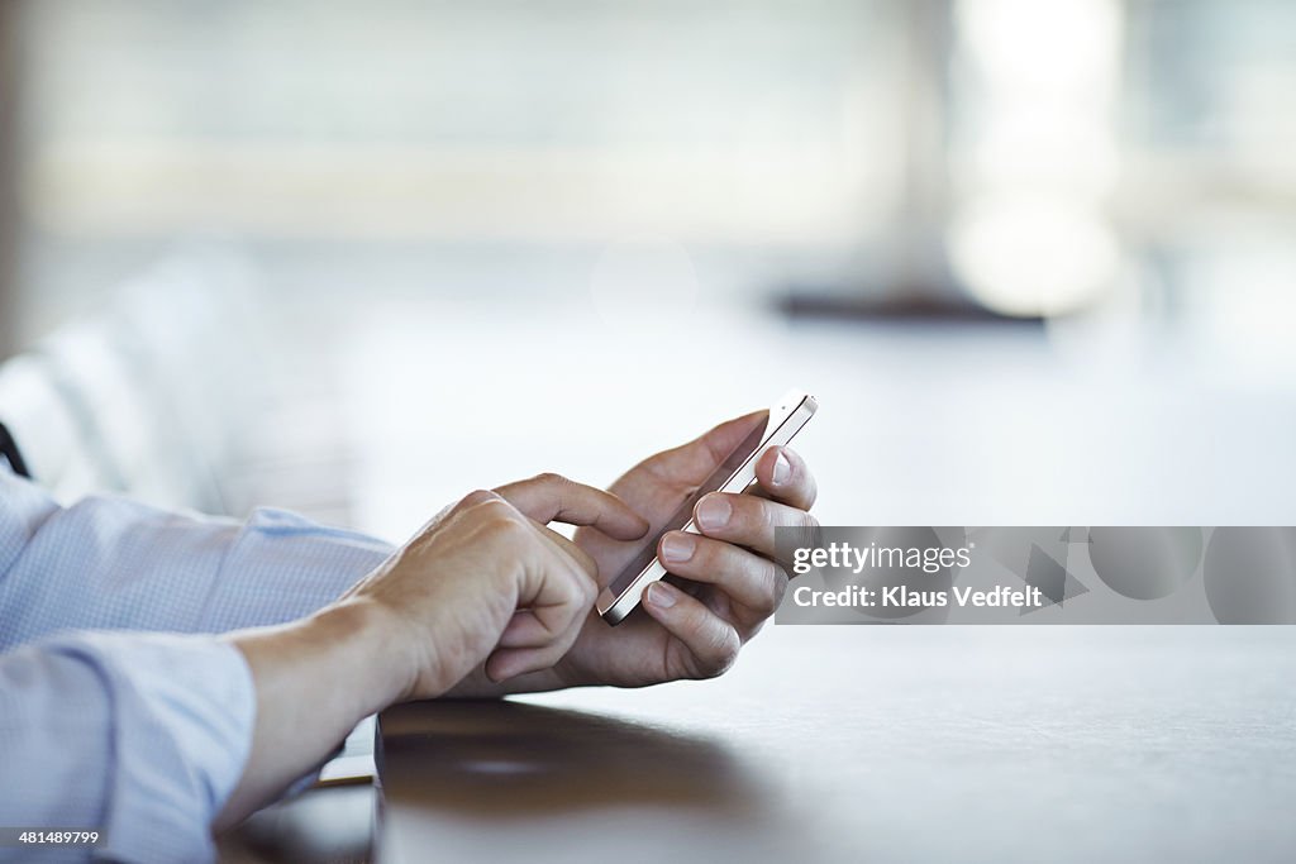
Operator: So which is further, the smartphone @ (718, 481) or the point at (263, 650)?
Robot: smartphone @ (718, 481)
Operator: Which object has the greater depth, the point at (509, 592) or the point at (294, 549)?
Robot: point at (294, 549)
Operator: Let me know the depth of the point at (989, 571). (Unit: inches) Leave out the unit.
Robot: 34.8
Operator: Find the real distance, not the image one, between the point at (509, 592) and the smartphone @ (718, 481). (Unit: inches) Leave out the unit.
Robot: 5.4
